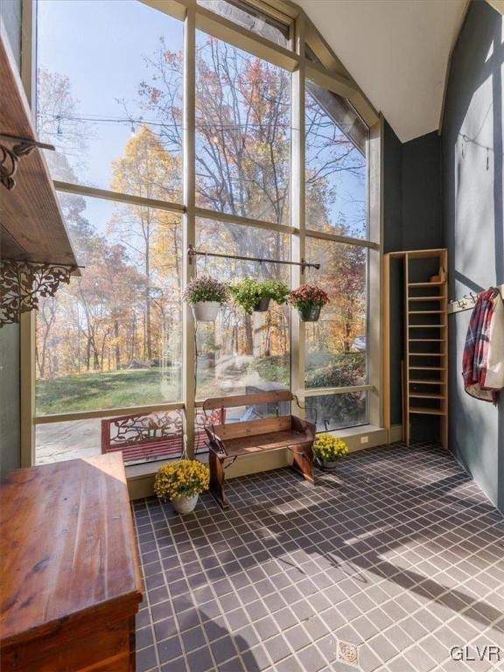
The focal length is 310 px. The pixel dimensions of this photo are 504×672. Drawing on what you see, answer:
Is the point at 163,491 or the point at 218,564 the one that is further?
the point at 163,491

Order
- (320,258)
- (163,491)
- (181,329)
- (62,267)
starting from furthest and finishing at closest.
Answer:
(320,258), (181,329), (163,491), (62,267)

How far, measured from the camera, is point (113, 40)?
2.77m

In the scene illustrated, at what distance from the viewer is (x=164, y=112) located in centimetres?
301

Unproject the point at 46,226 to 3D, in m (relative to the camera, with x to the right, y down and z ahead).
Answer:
(-0.83, -0.44, 1.24)

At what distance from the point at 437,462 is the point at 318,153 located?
3.92 meters

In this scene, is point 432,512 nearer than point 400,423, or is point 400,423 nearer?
point 432,512

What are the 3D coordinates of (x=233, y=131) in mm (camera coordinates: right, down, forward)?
(-204, -2216, 3346)

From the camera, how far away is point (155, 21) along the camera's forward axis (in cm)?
295

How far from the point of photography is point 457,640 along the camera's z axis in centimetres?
150

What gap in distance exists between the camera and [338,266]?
3.96m

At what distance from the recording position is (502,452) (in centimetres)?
258

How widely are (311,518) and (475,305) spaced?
94.5 inches

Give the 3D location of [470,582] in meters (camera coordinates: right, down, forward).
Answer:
(1.30, 1.47, 1.84)

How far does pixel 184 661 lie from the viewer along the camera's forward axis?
4.59ft

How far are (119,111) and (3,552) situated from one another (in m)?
3.32

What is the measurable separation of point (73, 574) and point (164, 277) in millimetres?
2386

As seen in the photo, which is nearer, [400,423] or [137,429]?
[137,429]

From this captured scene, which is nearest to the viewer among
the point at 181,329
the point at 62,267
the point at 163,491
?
the point at 62,267

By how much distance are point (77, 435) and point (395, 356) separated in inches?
151

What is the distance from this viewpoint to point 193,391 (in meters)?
3.02

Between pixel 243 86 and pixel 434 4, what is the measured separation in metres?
2.18

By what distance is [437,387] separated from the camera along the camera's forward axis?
165 inches
